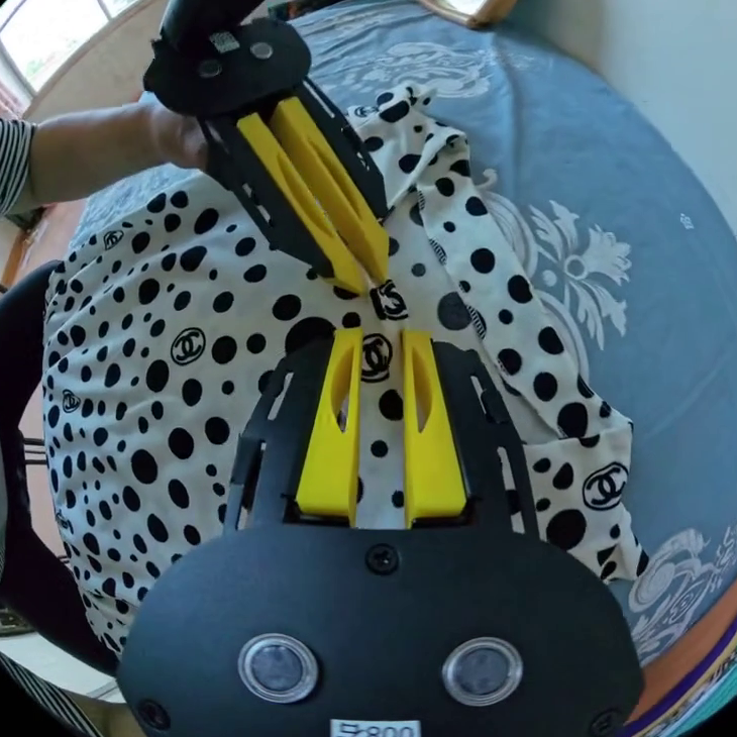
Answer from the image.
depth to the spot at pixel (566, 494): 16.0 centimeters
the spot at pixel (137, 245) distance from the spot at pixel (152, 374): 18.7 centimeters
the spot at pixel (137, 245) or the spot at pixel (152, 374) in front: The spot at pixel (152, 374)
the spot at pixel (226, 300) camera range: 24.0 centimeters
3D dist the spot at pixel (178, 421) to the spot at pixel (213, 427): 4.1 centimeters
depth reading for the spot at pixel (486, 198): 22.3 centimeters
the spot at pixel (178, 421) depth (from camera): 22.2 centimeters
